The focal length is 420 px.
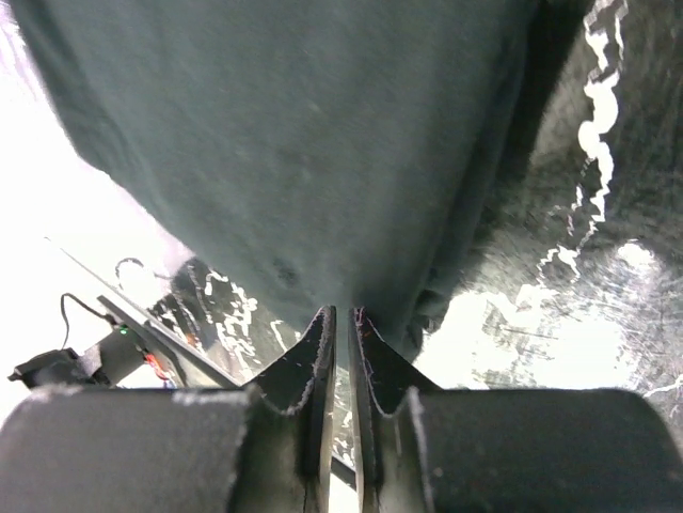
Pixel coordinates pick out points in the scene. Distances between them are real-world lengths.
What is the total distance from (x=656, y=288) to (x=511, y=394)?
11.0cm

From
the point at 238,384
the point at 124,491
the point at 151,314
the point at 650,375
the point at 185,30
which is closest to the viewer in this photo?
the point at 124,491

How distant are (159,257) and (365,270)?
267 millimetres

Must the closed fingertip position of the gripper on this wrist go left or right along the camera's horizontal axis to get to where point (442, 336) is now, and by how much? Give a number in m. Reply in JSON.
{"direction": "right", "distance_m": 0.044}

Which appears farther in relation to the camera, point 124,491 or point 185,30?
point 185,30

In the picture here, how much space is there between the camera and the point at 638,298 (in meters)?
0.121

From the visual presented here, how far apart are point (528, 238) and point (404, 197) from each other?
0.138ft

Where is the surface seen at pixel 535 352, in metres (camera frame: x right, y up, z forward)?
(0.071, -0.034, 0.156)

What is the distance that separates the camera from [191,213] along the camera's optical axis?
0.214 metres

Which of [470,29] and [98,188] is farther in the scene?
[98,188]

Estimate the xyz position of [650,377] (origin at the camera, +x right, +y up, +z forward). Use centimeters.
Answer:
(9.7, -3.7, 13.2)

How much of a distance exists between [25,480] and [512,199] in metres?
0.130

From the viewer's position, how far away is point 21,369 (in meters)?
0.468

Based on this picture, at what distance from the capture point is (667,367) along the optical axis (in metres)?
0.126

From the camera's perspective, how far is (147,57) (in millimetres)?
180

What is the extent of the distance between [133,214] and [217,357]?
15.8 centimetres

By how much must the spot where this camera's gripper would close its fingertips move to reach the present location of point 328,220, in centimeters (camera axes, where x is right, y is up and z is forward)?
(-0.5, 3.5, 0.9)

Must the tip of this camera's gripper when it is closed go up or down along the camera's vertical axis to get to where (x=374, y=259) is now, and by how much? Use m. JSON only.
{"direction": "up", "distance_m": 0.020}

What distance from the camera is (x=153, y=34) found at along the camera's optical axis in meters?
0.170

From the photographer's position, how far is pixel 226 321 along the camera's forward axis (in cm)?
34.4

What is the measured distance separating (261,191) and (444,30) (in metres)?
0.098

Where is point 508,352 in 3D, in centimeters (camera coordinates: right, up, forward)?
(6.4, -3.6, 16.5)

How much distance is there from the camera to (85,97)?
0.235 meters

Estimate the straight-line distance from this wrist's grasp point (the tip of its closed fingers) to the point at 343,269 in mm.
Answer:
23

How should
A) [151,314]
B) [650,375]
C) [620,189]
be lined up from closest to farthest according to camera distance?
1. [620,189]
2. [650,375]
3. [151,314]

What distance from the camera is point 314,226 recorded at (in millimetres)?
165

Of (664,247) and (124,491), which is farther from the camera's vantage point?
(664,247)
